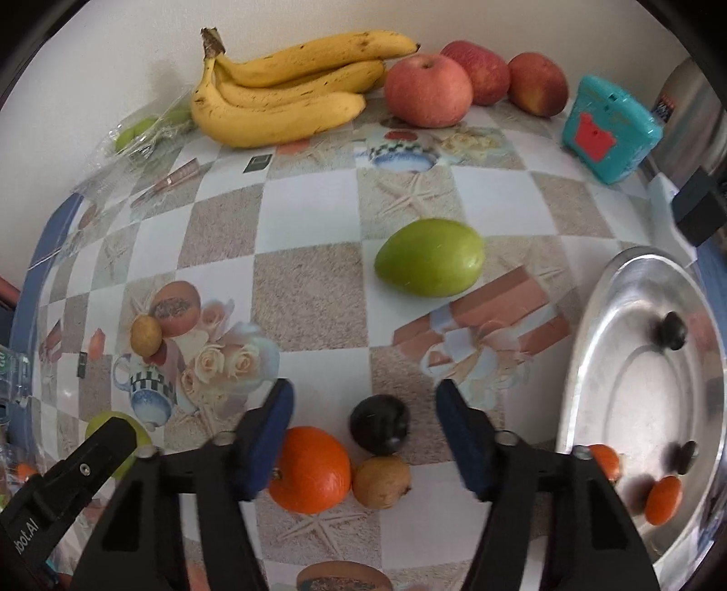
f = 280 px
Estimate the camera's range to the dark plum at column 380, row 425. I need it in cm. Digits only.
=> 10.7
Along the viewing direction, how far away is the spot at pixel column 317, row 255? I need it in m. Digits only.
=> 0.156
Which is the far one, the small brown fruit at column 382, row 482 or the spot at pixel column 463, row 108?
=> spot at pixel column 463, row 108
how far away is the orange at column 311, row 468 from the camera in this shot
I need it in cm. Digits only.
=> 9.4
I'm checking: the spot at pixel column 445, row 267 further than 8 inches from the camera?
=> no
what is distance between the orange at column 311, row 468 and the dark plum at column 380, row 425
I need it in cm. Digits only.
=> 3.3
